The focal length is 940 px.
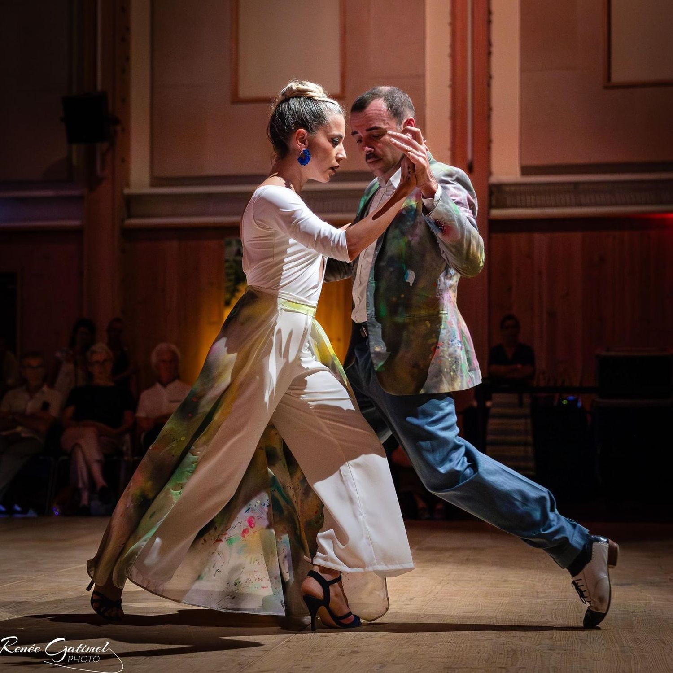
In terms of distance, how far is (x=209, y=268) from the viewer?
29.1 ft

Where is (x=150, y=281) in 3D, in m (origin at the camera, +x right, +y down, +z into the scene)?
(-1.77, -0.52, 8.98)

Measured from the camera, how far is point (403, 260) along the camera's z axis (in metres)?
2.64

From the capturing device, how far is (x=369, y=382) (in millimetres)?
2717

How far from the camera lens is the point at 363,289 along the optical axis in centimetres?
280

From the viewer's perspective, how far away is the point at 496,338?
838 cm

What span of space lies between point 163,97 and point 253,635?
7313 mm

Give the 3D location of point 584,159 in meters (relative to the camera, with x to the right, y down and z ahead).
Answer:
(2.18, -1.56, 8.30)

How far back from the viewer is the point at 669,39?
815 cm

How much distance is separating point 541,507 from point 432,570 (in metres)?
1.22

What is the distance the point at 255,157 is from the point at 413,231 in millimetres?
6421

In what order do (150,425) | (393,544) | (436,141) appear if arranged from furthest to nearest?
(436,141) → (150,425) → (393,544)

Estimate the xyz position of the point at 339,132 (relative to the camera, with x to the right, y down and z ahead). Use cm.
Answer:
(1, -57, 264)

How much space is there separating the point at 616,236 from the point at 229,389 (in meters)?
6.46

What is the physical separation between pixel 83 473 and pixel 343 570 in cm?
389

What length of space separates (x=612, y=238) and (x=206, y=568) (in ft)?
21.4

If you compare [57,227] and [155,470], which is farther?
[57,227]

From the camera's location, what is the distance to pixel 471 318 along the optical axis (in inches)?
328

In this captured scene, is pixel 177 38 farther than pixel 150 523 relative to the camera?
Yes

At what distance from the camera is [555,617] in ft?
8.91

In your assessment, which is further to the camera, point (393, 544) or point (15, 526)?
point (15, 526)

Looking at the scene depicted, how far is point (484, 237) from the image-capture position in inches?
324

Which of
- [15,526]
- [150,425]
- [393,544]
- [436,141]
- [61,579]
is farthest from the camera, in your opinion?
[436,141]
